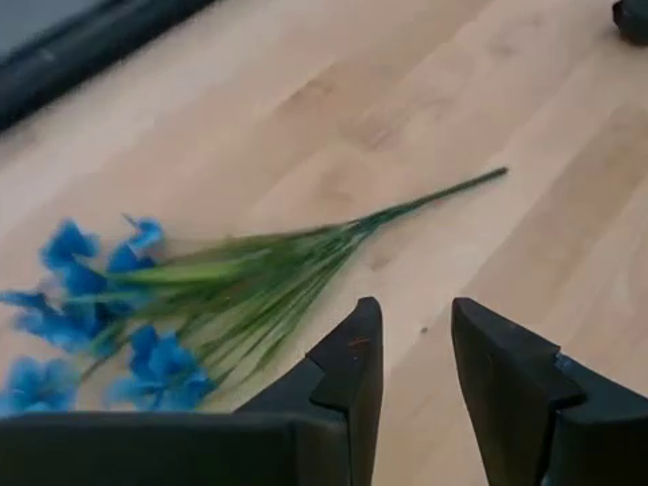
Prompt: How close are the fingertips to the blue sprig at column 142, row 311, distance-wise? (Unit: meters) No need to be exact.
Response: 0.22 metres.

